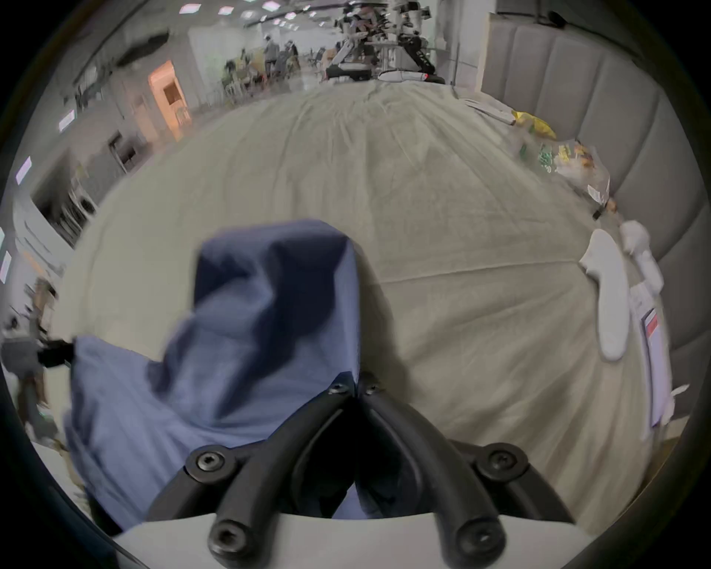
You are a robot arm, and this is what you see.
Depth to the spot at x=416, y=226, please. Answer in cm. The spot at x=416, y=226 sits about 15.9 cm away.
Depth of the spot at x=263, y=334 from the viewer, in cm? Depth: 12.0 cm.
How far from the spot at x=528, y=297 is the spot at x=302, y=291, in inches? roughly 6.5 in
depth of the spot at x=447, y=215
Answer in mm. Approximately 163 mm.
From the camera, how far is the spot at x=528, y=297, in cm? Somewhere near 12.3 cm.
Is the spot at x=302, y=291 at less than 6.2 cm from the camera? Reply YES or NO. NO
